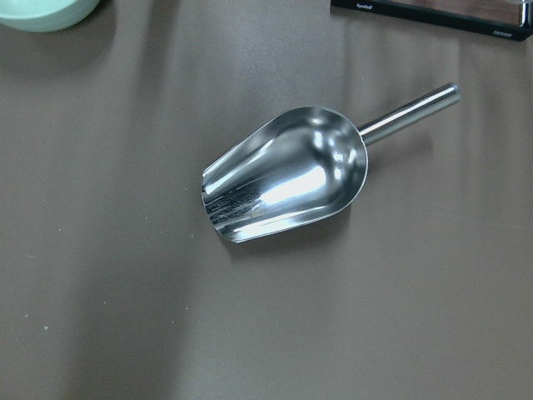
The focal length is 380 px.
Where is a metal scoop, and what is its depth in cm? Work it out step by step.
Position in the image: (287, 178)
Edges: (317, 107), (350, 204)
Size in pixels = sqrt((350 - 317)^2 + (204 - 107)^2) = 102 px
Actual size ≈ 8.8 cm
Depth = focal length * actual size / size in pixels = 380 * 8.8 / 102 = 32.8 cm
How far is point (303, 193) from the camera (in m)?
0.345
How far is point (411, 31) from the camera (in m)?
0.399
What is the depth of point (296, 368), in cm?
33.9
